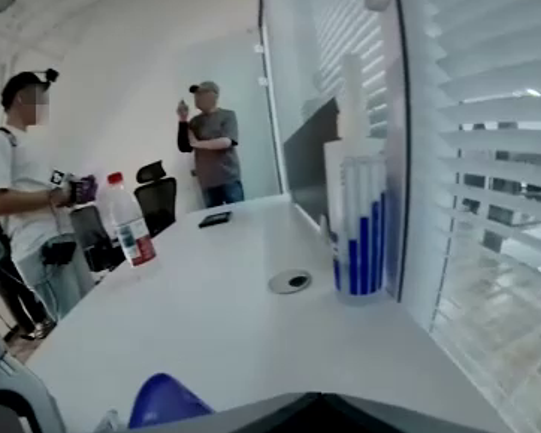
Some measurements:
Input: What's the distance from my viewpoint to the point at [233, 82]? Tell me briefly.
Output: The estimated depth of the point at [233, 82] from the camera is 211.1cm.
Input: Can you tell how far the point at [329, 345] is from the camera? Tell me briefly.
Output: From where the picture was taken, the point at [329, 345] is about 18.6cm away.
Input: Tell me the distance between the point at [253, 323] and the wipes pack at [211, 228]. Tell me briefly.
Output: I don't see the wipes pack anywhere in the frame.
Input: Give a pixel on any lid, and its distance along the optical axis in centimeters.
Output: [166, 402], 11.7cm
